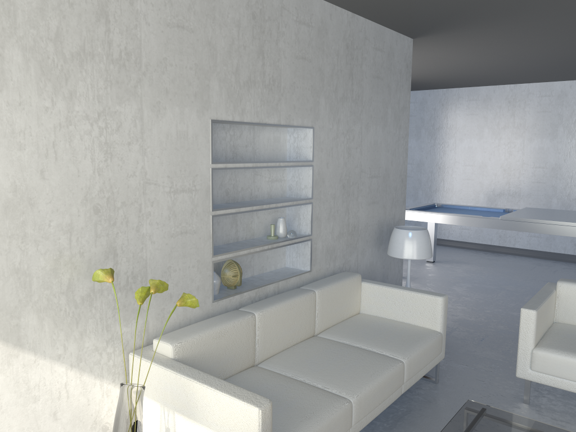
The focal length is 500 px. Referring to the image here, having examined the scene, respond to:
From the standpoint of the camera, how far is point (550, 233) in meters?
4.94

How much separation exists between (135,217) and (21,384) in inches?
31.9

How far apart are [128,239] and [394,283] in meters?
2.87

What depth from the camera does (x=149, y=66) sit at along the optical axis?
2270 millimetres

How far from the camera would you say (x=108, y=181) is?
216cm

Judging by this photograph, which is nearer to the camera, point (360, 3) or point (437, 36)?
point (360, 3)

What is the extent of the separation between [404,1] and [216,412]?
277 centimetres

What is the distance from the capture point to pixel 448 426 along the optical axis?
7.99 feet

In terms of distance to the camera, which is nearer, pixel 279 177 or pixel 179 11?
pixel 179 11

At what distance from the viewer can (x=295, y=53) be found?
3.10 m

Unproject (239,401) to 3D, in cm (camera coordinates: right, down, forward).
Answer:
(-18, 69, 186)

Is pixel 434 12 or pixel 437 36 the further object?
pixel 437 36

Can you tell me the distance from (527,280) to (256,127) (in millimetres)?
4363

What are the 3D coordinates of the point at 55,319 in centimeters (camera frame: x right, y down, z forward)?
(-94, 42, 203)

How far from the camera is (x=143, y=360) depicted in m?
2.22

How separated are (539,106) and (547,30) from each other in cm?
338

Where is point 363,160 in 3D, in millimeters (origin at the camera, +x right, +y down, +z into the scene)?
(585, -436, 3885)

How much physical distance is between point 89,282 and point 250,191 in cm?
131

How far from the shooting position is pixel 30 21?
185 cm

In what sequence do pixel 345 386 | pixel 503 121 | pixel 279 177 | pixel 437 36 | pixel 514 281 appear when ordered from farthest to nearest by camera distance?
1. pixel 503 121
2. pixel 514 281
3. pixel 437 36
4. pixel 279 177
5. pixel 345 386

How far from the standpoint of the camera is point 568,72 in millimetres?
6132

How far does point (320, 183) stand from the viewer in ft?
11.3

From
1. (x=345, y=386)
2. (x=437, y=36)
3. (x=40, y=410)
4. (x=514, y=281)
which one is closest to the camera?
(x=40, y=410)
